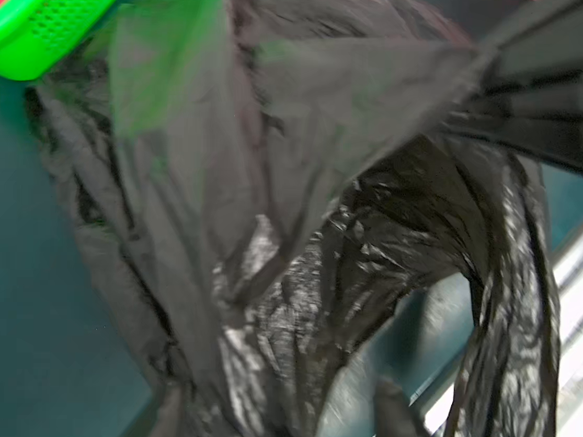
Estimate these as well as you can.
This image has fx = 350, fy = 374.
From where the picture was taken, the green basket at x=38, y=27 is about 25.8 cm away.
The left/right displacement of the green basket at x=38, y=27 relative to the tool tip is 17.8 cm to the left.
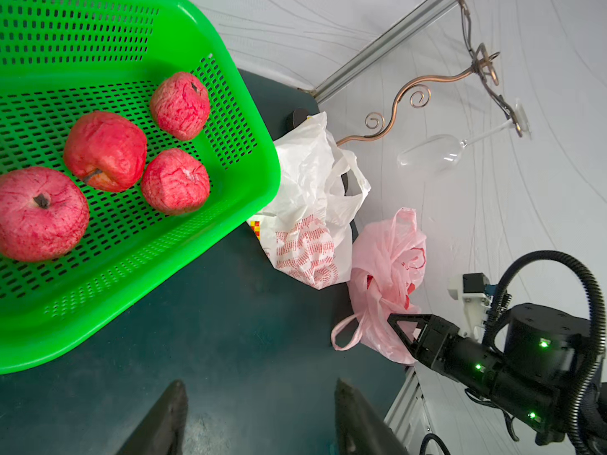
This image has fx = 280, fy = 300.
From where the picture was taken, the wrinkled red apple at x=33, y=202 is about 21.4 cm away.
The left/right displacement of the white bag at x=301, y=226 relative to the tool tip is 5.9 cm to the right.
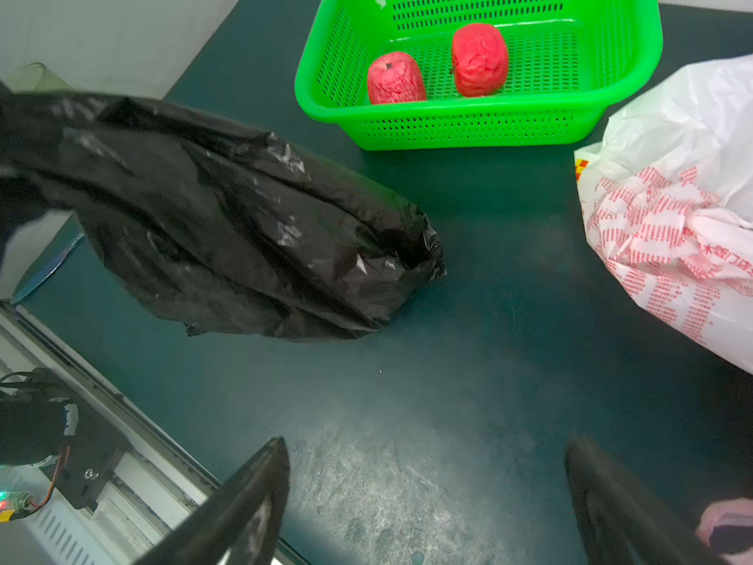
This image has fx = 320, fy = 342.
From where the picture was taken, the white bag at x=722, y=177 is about 26.1 cm away.
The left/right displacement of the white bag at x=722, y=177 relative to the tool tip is 24.8 cm to the right.
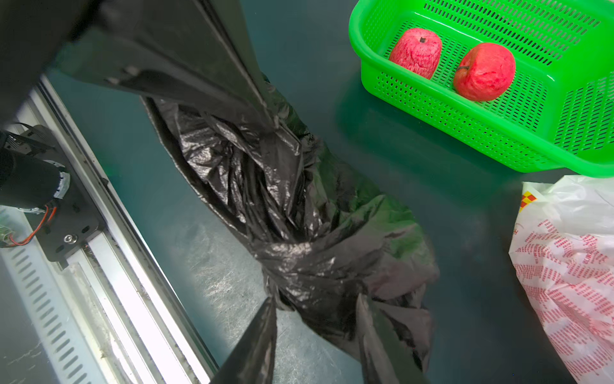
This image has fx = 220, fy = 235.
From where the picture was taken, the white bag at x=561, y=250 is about 25.0 cm away.
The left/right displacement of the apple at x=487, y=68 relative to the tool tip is 25.3 cm to the right.
